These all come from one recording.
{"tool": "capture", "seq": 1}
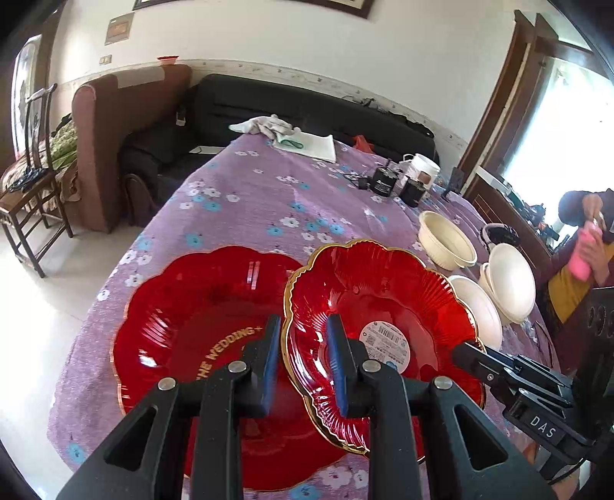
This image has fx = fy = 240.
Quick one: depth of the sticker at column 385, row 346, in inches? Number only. 5.8
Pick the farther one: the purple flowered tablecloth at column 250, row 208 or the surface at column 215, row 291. purple flowered tablecloth at column 250, row 208
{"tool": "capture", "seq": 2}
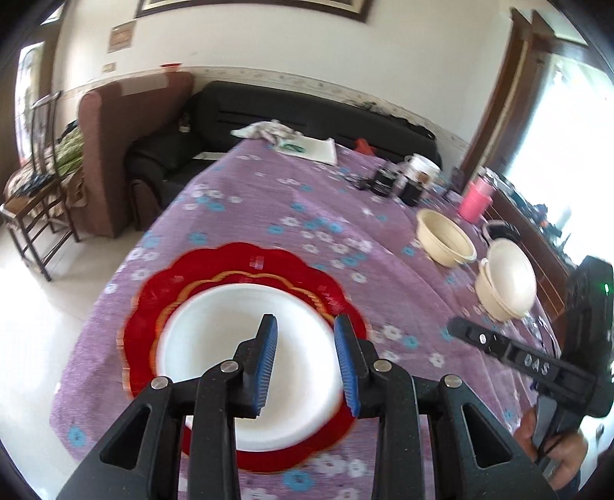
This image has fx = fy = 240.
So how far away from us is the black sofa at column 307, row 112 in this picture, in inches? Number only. 54.0
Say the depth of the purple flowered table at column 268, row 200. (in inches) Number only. 15.4
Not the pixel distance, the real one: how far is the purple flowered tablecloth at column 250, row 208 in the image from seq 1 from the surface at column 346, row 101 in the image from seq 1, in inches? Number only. 59.0
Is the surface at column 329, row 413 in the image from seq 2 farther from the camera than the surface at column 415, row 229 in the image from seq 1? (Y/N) N
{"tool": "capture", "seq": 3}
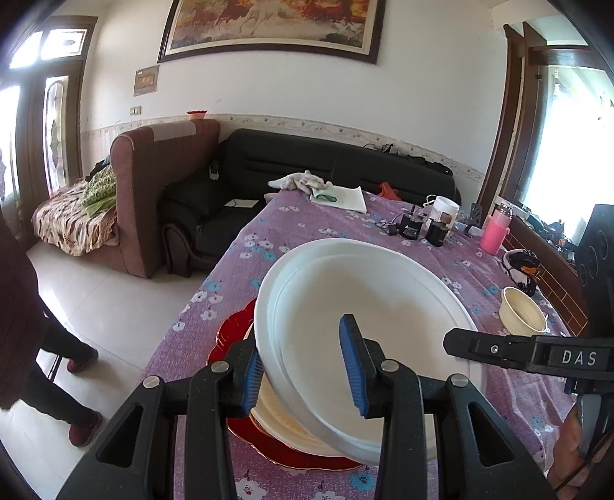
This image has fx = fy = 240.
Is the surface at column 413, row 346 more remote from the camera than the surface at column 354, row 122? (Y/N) N
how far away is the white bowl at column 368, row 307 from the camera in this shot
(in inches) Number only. 6.5
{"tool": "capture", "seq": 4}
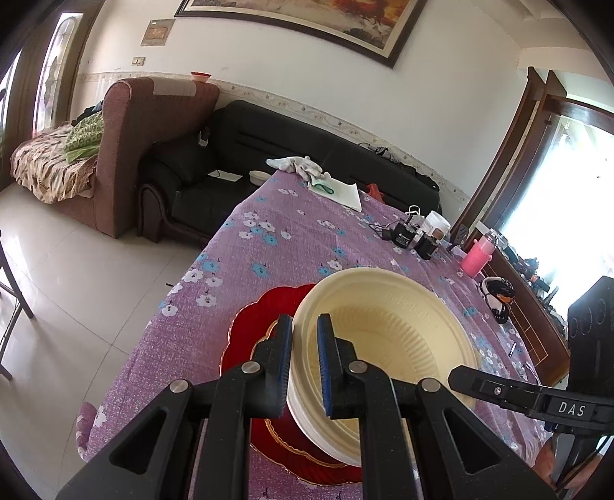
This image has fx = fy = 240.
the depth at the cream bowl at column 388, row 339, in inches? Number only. 7.3
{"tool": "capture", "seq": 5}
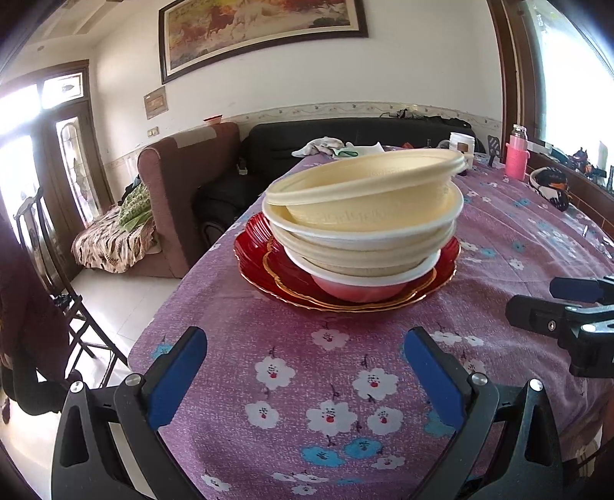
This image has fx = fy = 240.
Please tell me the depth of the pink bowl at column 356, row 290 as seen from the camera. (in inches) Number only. 6.0
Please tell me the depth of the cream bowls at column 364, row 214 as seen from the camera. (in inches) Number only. 4.5
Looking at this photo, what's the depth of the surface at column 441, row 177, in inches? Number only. 3.9
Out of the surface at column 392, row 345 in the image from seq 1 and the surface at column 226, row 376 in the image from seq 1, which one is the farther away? surface at column 392, row 345 in the image from seq 1
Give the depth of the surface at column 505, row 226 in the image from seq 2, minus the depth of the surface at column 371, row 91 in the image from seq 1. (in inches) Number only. -35.2
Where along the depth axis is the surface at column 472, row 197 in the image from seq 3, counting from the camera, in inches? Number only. 69.3
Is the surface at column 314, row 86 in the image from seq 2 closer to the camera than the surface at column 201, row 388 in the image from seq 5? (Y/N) N
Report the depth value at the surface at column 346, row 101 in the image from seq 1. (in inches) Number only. 54.1
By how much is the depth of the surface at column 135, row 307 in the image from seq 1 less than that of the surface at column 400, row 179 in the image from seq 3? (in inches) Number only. 55.5
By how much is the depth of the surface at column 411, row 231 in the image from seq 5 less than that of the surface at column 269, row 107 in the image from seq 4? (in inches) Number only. 56.1
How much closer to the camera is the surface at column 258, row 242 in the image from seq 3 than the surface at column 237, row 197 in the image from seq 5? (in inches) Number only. 36.0
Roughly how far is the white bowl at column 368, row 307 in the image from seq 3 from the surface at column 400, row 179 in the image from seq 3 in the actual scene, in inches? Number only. 65.0
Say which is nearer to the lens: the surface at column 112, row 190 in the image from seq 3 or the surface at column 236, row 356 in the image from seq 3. surface at column 236, row 356 in the image from seq 3
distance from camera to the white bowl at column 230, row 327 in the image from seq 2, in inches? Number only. 6.9
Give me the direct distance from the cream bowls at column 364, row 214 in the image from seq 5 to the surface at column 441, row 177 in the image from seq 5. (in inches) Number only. 1.8
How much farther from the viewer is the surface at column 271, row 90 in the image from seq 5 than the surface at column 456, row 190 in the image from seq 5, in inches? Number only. 56.6
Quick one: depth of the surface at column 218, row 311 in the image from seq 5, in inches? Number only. 7.4
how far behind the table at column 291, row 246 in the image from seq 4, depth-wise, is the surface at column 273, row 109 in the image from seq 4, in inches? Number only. 45.6
